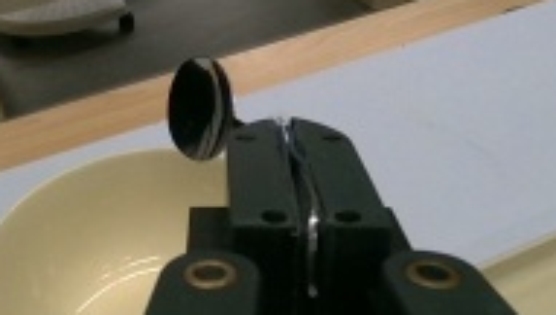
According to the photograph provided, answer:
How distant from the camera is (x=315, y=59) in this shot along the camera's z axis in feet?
1.721

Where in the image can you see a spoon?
(199, 106)

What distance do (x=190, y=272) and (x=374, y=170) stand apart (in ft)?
1.017

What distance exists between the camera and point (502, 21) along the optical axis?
0.517m

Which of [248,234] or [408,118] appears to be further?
[408,118]

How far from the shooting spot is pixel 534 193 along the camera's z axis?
354 mm

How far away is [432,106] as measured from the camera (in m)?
0.426

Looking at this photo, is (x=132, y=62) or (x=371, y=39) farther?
(x=132, y=62)

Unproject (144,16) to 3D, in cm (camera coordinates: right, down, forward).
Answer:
(-43.5, -45.6, 199.6)

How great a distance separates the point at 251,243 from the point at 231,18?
192.0 centimetres

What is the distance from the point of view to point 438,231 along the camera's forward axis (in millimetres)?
333

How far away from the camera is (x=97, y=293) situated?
28.6 cm

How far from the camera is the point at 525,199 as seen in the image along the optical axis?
350 millimetres

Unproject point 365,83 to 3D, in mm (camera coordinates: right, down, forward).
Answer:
(60, -53, 453)

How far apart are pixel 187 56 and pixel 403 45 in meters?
1.332

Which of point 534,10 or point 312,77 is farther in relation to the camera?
point 534,10

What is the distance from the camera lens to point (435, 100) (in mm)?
431

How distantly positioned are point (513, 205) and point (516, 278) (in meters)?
0.056
